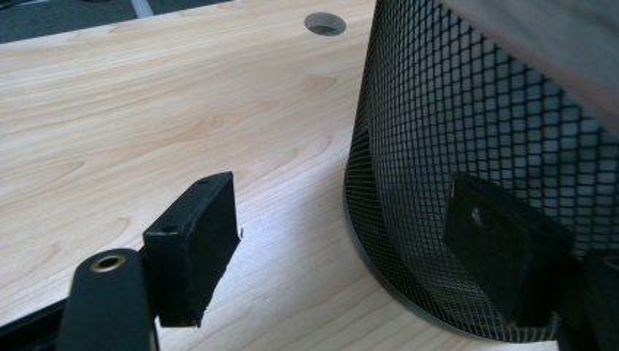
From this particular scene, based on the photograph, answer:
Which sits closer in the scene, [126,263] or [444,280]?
[126,263]

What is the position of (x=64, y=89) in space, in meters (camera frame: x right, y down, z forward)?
(-0.214, -0.075, 0.275)

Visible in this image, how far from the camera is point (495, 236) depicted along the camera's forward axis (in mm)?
77

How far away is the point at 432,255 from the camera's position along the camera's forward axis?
0.163 metres

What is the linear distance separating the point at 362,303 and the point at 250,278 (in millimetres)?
73

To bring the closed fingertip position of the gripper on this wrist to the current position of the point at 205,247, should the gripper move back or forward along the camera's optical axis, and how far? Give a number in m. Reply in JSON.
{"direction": "back", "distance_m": 0.035}

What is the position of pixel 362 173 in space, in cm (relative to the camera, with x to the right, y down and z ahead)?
(3.2, -0.2, 19.2)

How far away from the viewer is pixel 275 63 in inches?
12.73

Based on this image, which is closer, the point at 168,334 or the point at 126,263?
the point at 126,263

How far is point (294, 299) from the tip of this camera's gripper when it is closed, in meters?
0.111

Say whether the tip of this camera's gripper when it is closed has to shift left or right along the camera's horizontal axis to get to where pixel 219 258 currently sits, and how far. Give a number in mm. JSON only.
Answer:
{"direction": "left", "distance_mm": 35}

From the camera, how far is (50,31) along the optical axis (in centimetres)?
131.2

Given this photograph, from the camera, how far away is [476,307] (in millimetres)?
170

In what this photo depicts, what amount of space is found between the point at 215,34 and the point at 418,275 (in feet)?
1.016

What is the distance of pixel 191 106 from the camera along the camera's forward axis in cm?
27.9

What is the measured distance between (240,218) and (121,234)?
0.077m

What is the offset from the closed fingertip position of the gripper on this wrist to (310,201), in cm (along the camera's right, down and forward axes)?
(-0.9, 1.1, 12.4)

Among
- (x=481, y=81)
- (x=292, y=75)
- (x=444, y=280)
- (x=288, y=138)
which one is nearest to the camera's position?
(x=481, y=81)

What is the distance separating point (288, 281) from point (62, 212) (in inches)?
6.31

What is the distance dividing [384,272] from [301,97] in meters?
0.175

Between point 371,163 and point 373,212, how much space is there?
0.109 ft

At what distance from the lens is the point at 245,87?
0.983ft

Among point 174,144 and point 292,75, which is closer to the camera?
point 174,144

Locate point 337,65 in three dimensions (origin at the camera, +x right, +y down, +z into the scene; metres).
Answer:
(0.029, -0.116, 0.332)

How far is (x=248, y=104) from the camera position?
28.7 cm

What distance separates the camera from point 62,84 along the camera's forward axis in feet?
0.912

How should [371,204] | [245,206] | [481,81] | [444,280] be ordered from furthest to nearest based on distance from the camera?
[245,206] → [371,204] → [444,280] → [481,81]
